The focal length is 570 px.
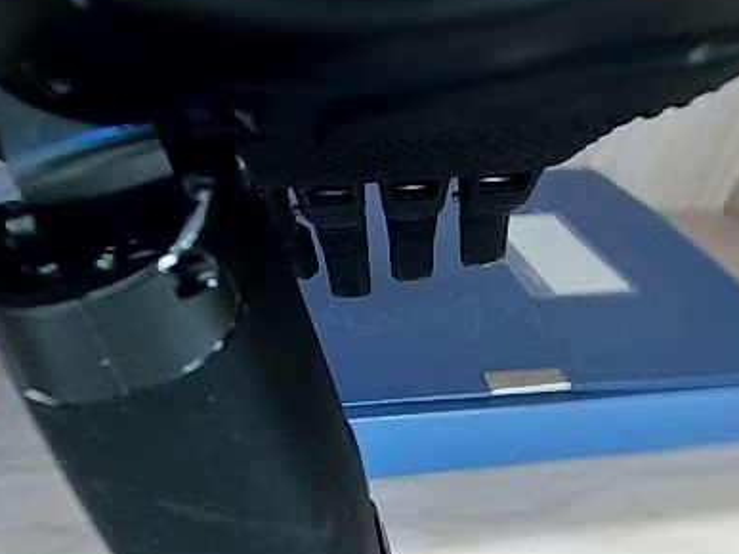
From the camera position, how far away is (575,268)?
0.322 meters

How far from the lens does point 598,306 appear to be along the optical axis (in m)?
0.290

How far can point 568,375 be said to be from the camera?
0.799 feet

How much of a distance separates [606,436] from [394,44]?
9.43 inches

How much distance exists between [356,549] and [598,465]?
20.8 centimetres

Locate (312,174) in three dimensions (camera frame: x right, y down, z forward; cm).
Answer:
(-0.7, -1.3, 7.6)

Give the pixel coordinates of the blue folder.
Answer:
[589,346]

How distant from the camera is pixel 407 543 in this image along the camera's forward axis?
21.1 cm

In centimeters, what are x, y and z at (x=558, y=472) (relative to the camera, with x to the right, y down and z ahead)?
(8.2, 8.5, 24.5)

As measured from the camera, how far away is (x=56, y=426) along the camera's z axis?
0.193ft

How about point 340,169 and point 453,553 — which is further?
point 453,553

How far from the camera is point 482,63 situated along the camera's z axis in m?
0.054

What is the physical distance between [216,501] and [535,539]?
0.191 meters

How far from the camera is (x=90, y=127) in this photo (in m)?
0.059

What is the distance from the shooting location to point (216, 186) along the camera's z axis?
0.200 ft

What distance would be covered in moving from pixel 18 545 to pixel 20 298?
0.192m

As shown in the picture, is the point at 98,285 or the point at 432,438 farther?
the point at 432,438

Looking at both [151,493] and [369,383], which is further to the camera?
[369,383]
